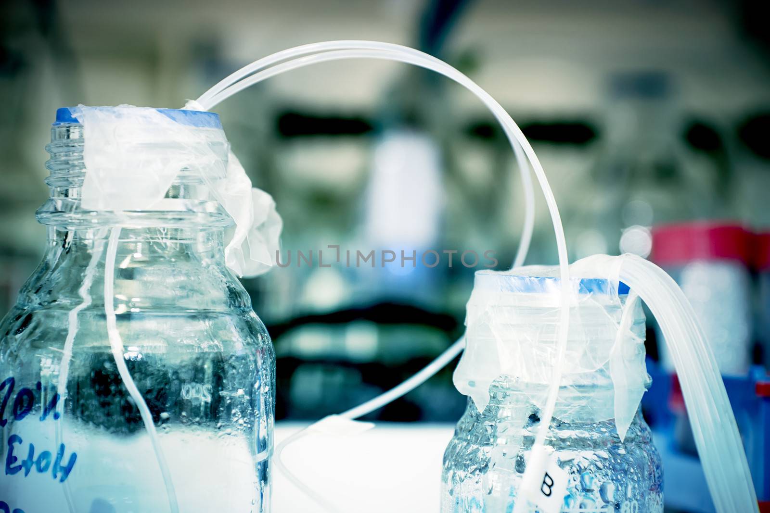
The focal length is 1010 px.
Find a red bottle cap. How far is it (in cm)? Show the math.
Pixel: (700, 242)
Opposite edges: (652, 243), (750, 241)
Span in the image = √((750 - 652)² + (243 - 241)²) = 98 px
Real span ≈ 3.5 cm
Depth = focal length × real span / span in the image = 1010 × 3.5 / 98 = 36.1 cm
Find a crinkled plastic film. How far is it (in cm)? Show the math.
Pixel: (156, 165)
Opposite edges: (72, 112), (279, 235)
Span in the image = √((279 - 72)² + (235 - 112)²) = 241 px
Real span ≈ 5.4 cm
Depth = focal length × real span / span in the image = 1010 × 5.4 / 241 = 22.6 cm
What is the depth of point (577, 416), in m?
0.230
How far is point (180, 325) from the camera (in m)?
0.232
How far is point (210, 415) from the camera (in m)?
0.231
